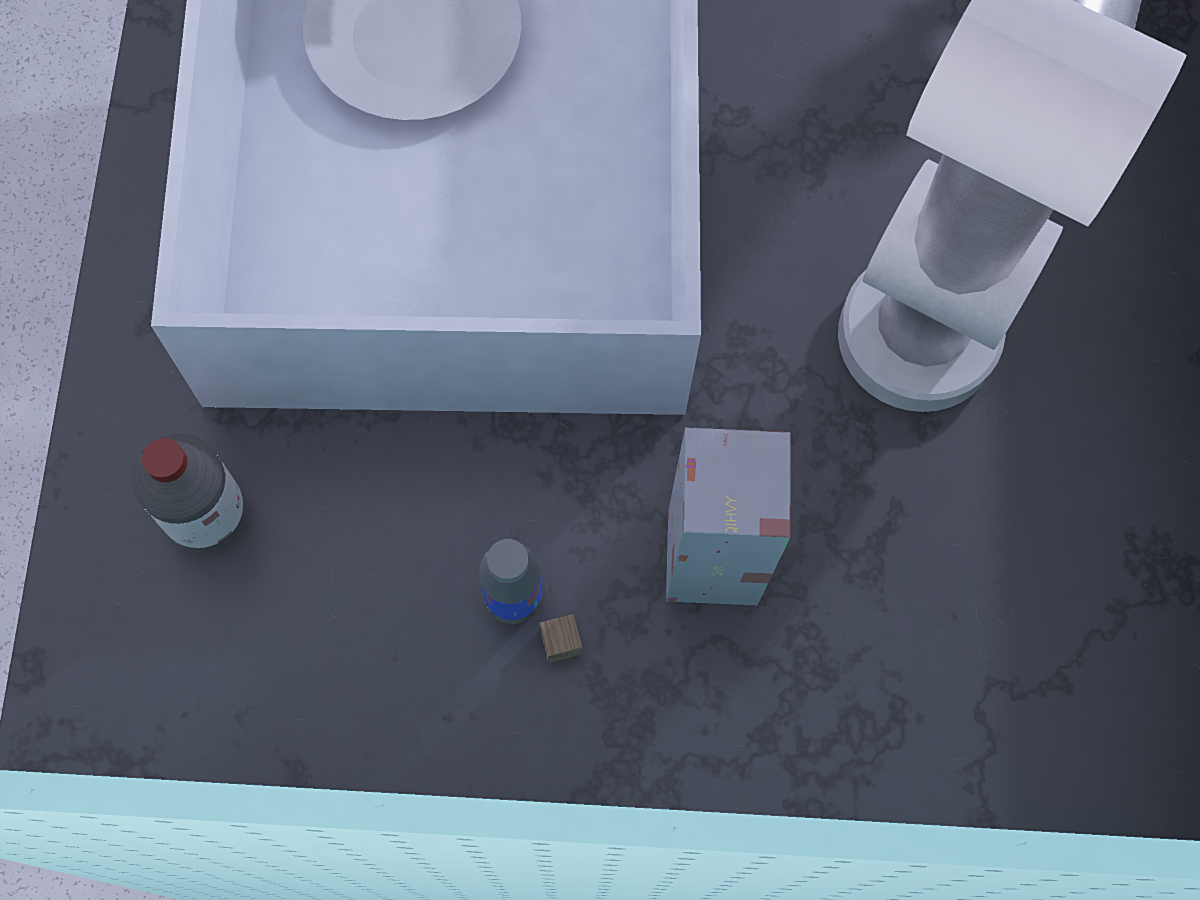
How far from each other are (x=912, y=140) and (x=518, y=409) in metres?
0.430

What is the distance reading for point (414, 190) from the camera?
138.3 centimetres

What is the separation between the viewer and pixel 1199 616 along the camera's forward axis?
1.277 m

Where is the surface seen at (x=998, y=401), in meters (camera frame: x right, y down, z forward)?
(0.333, -0.041, 1.333)

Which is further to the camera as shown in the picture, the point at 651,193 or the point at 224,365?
the point at 651,193

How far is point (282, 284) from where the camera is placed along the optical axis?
4.438 ft

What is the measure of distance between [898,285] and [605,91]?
378 millimetres

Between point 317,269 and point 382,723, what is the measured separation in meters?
0.392

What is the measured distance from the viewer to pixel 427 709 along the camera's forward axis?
4.076 feet

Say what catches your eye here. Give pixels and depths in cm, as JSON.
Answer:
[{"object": "box", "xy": [728, 515], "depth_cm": 108.3}]

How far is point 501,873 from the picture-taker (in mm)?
1114

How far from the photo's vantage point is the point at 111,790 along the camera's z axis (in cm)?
85.3

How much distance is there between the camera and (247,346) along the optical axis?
119.3 cm

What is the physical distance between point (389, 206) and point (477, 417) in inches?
8.21

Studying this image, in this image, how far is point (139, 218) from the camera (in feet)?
4.507

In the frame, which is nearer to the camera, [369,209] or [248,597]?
[248,597]

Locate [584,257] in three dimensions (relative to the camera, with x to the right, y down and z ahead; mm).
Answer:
(-13, -165, 1366)

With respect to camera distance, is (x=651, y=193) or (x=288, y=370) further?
(x=651, y=193)
